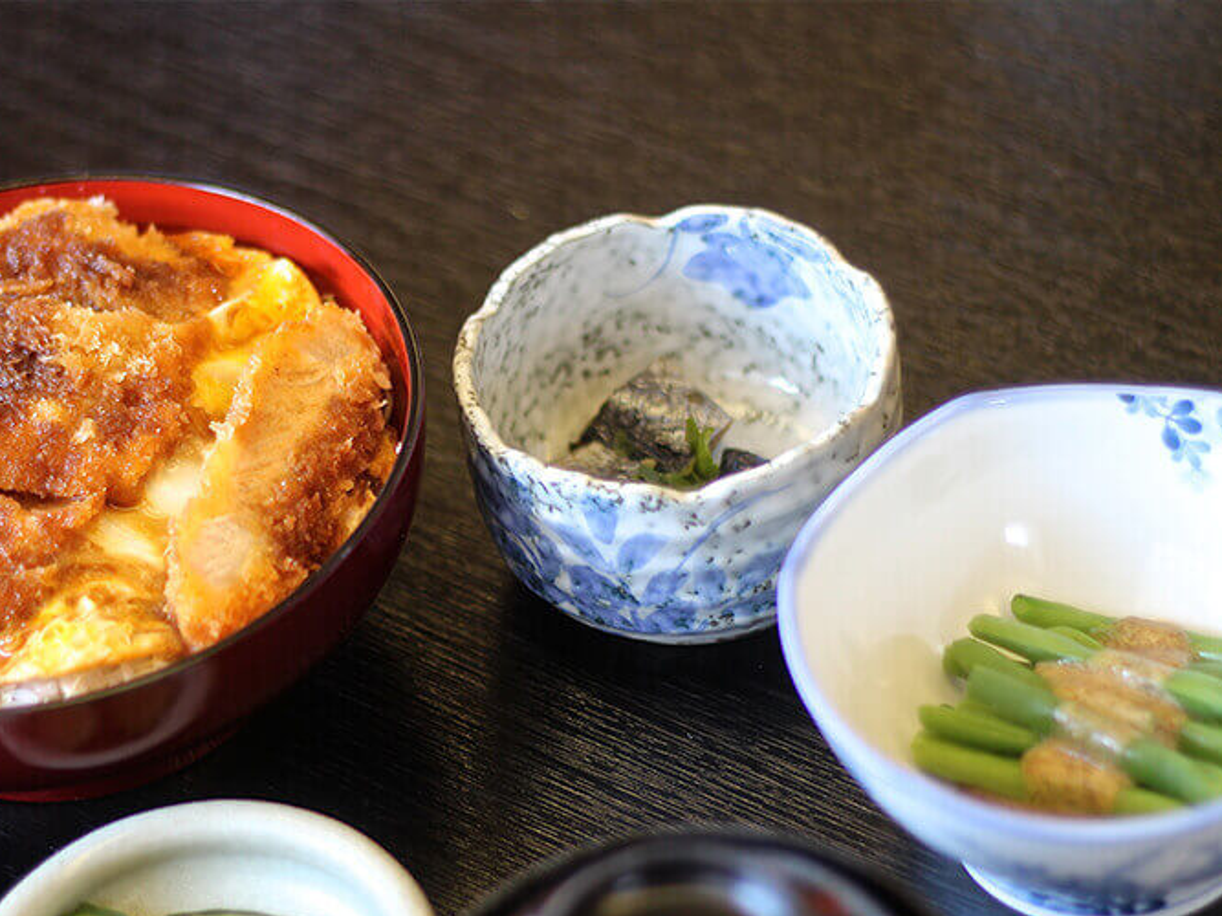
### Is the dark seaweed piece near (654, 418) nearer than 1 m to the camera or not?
yes

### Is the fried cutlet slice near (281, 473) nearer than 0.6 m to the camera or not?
yes

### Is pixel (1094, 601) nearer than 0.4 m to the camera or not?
no

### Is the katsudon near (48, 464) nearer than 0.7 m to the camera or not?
yes

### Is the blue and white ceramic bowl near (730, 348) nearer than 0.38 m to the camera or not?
no

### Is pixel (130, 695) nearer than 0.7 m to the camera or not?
yes

